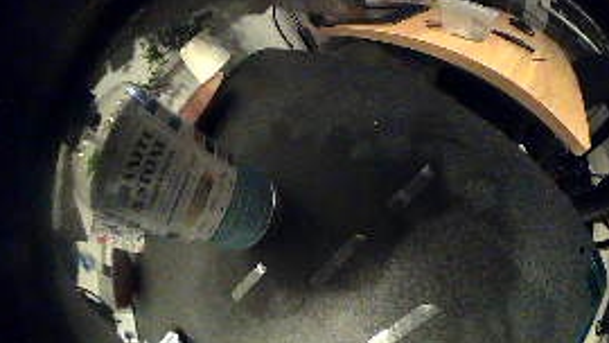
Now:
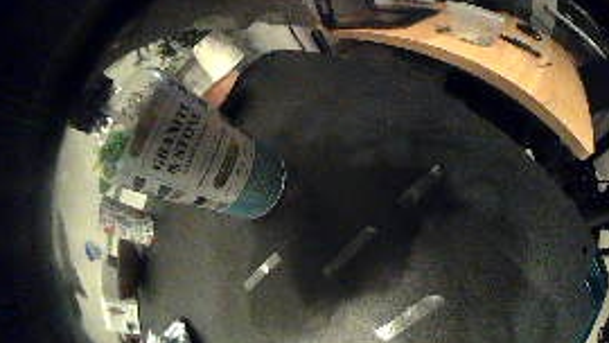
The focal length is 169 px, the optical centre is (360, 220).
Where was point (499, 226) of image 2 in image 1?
[493, 228]
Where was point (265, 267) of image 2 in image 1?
[251, 277]
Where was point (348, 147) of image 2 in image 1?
[335, 149]
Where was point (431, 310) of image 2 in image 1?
[426, 318]
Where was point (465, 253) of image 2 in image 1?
[459, 257]
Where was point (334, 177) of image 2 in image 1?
[322, 180]
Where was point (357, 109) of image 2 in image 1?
[345, 108]
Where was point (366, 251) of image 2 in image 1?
[356, 257]
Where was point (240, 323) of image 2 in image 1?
[232, 333]
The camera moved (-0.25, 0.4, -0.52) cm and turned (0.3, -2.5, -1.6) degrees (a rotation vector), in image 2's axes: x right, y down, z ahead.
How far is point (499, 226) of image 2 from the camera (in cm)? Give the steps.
In image 1: (493, 228)
Lens distortion: too large to triangulate
Depth by eye ≈ 10.3 cm
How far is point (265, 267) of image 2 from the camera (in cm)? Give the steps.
In image 1: (251, 277)
Lens distortion: too large to triangulate
Depth by eye ≈ 13.4 cm
